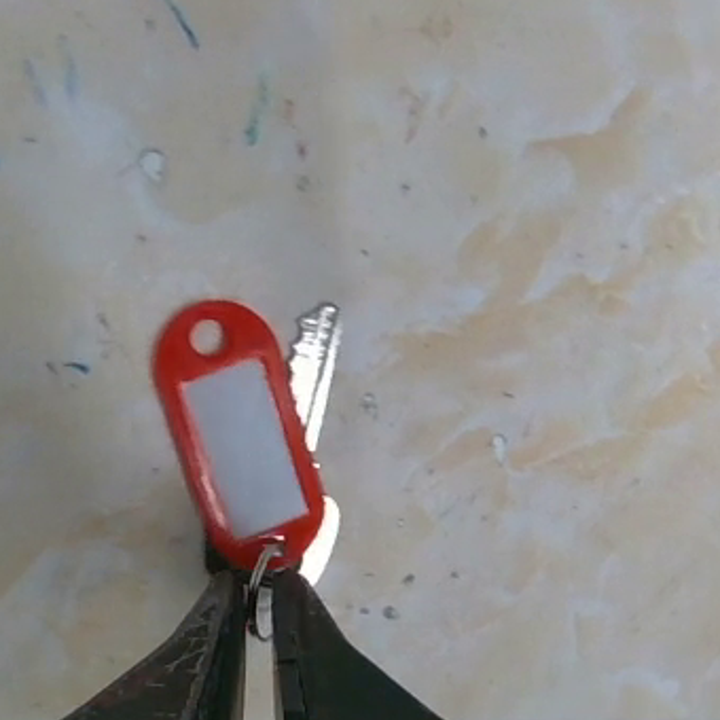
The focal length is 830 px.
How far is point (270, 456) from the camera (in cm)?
14.8
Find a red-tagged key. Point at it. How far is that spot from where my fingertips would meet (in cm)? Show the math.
Where the fingertips would meet: at (262, 587), depth ≈ 14.9 cm
Red-tagged key: at (221, 373), depth ≈ 14.3 cm
Forward = object depth − fingertip depth = 14.3 − 14.9 = -0.6 cm
Right of the fingertips ≈ -0.7 cm
Down from the fingertips ≈ -3.8 cm
Distance = √(forward² + right² + down²) = √((-0.6)² + (-0.7)² + (-3.8)²) = 3.9 cm
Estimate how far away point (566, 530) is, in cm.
17.5
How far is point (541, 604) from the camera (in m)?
0.18
